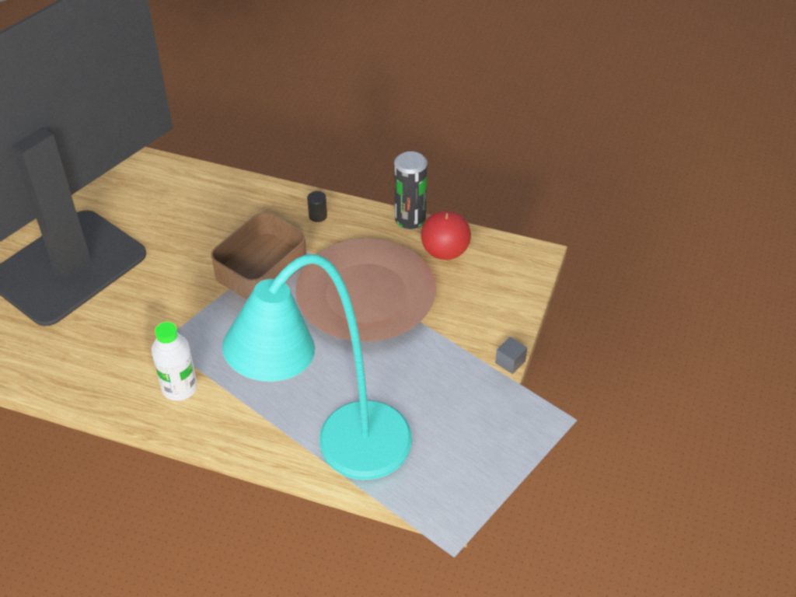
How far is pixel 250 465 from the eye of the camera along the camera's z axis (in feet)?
5.152

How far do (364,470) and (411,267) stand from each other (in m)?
0.401

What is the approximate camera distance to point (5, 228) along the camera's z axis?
5.490 feet

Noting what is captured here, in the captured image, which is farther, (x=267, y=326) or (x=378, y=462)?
(x=378, y=462)

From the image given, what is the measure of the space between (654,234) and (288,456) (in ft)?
5.672

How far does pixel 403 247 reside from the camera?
183.6 centimetres

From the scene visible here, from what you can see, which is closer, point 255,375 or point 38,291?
point 255,375

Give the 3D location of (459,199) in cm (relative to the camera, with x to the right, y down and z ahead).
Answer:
(17.3, -27.8, 312.5)

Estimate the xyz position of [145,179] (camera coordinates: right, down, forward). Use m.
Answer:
(-0.446, -0.210, 1.971)

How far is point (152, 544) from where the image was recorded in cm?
240.0

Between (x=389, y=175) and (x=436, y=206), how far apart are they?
18.4 cm

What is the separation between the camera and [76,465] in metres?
2.536

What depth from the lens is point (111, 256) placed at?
183.2 cm

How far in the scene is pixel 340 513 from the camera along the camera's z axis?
8.038ft

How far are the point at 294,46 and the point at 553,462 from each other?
1746mm

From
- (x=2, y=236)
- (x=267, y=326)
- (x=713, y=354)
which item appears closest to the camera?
(x=267, y=326)

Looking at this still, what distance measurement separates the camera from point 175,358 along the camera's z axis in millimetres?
1580
